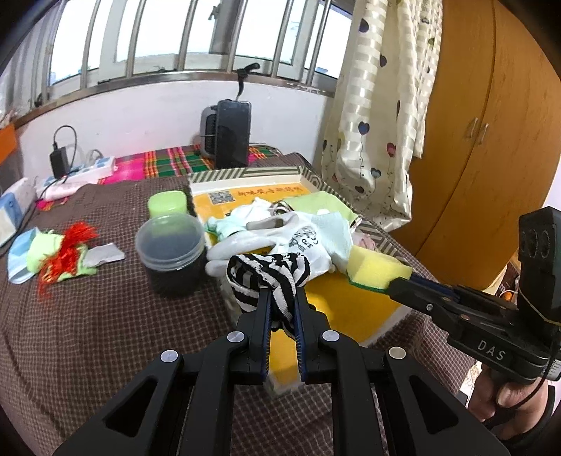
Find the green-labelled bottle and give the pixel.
The camera can't see the green-labelled bottle from here.
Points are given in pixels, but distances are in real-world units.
Let me check the distance from point (x=457, y=307) to point (x=131, y=353). Answer in a sentence.
The segment joining point (x=457, y=307) and point (x=131, y=353) has a length of 26.0 cm.
Where in the image can you see the striped black-and-white sock?
(x=270, y=277)
From where this photo was taken, how far away is point (x=158, y=329)? Answer in a sentence.
The distance from the camera to point (x=158, y=329) is 16.9 cm.
